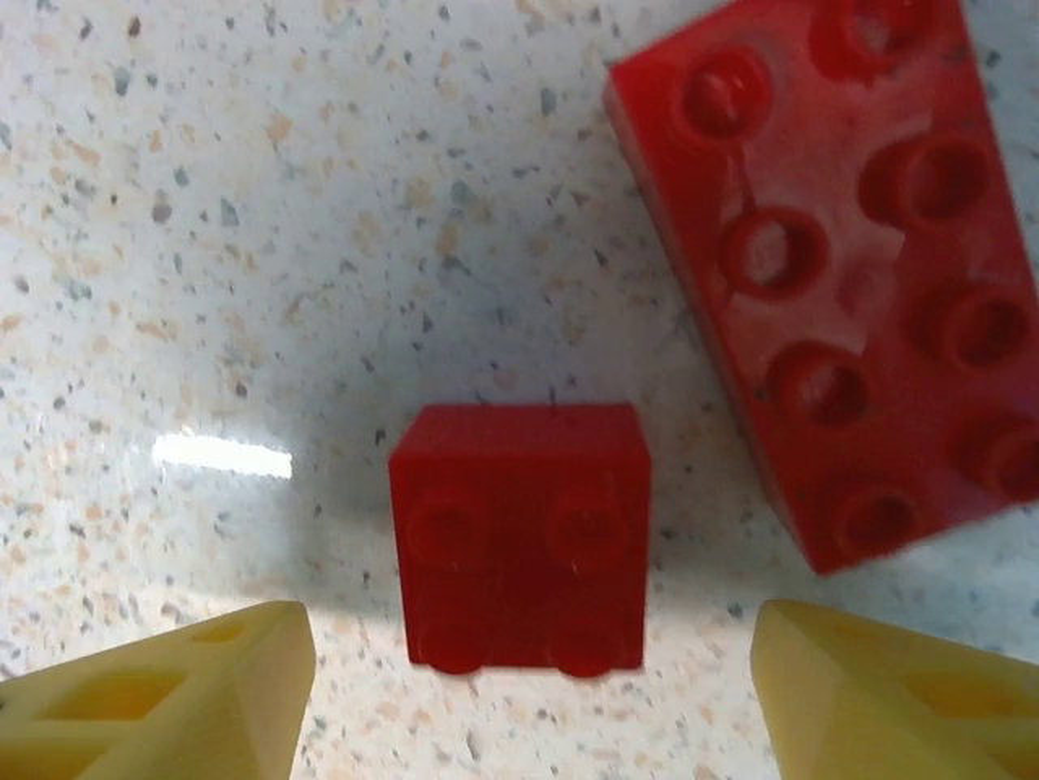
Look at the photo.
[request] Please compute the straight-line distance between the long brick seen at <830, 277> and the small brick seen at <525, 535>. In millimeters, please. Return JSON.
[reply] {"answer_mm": 44}
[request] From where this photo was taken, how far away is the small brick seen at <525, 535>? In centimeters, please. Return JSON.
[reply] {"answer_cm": 7.6}
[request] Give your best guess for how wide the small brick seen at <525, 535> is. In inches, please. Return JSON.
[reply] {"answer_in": 1.2}
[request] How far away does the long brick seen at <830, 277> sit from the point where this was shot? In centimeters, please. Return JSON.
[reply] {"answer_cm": 6.6}
